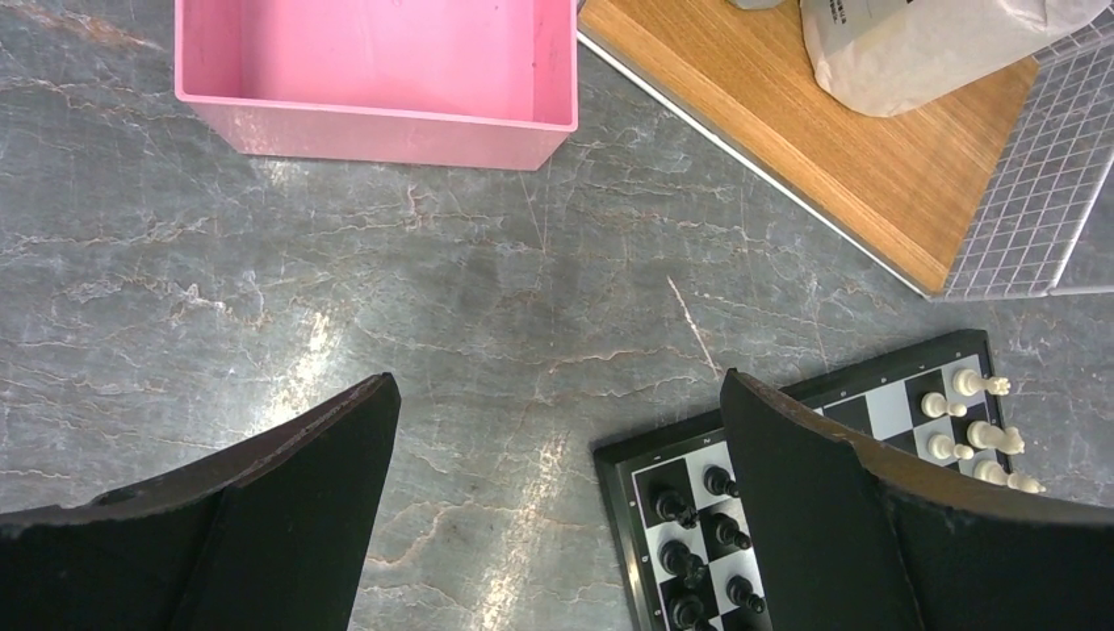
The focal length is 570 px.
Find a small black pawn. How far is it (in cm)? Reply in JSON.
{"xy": [729, 535], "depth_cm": 31.4}
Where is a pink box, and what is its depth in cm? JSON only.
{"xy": [427, 82], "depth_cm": 29.2}
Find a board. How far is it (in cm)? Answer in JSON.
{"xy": [868, 395], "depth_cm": 35.1}
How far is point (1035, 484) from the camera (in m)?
0.345
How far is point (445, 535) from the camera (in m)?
0.296
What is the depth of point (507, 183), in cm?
30.6
